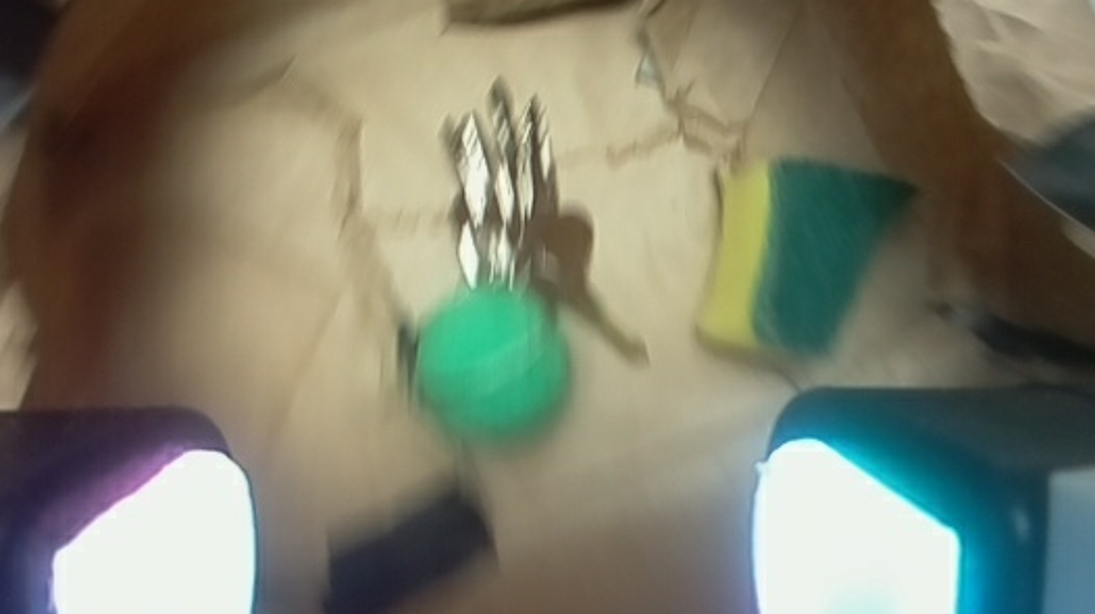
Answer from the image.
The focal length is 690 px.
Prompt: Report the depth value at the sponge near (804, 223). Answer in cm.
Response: 17.5cm

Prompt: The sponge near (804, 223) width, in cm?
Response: 3.8cm

